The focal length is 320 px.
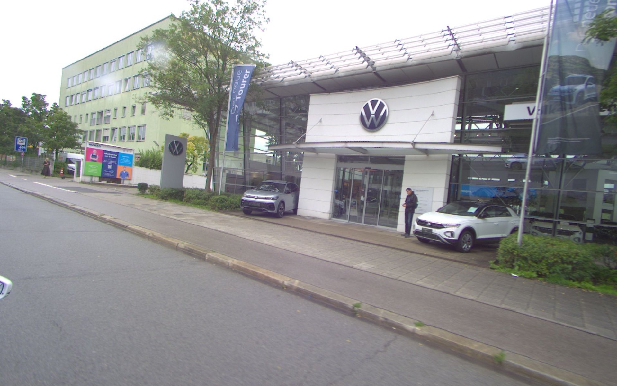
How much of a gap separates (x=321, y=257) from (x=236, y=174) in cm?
1954

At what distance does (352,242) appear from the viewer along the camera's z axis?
32.6 ft

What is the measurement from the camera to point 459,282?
6425 mm

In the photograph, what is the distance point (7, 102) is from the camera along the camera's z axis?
4311 cm

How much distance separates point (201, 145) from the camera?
33644mm

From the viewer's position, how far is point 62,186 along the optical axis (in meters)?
21.7

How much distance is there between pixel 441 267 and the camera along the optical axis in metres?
7.65

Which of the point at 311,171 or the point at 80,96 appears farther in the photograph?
the point at 80,96

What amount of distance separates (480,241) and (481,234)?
8.5 inches

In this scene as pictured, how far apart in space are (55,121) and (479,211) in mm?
40292

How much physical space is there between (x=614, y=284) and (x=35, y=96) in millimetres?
51829

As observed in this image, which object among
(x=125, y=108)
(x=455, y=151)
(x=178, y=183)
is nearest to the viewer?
(x=455, y=151)

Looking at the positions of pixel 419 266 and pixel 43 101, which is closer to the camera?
pixel 419 266

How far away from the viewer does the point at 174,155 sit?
767 inches

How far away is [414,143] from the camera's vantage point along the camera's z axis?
1121 cm

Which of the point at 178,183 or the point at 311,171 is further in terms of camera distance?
the point at 178,183

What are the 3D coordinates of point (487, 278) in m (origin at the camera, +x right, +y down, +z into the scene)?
(3.91, 1.63, 7.01)

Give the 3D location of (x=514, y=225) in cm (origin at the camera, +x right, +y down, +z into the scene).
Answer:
(696, 77, 1078)

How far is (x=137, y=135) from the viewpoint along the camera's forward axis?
40.2 m

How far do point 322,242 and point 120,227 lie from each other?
5.98 meters

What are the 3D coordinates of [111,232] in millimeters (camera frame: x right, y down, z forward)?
(-5280, 787, 8453)

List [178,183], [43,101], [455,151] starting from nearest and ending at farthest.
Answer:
[455,151] < [178,183] < [43,101]

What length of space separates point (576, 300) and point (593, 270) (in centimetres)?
340
